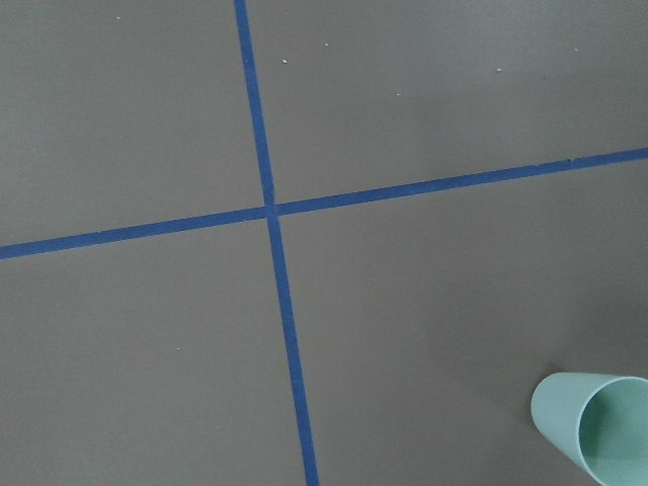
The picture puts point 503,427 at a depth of three hundred eighty-four millimetres.
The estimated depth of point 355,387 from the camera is three hundred seventy-eight millimetres.
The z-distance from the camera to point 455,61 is four hundred thirteen millimetres.
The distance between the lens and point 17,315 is three hundred sixty-three millimetres.
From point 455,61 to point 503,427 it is three hundred fourteen millimetres.
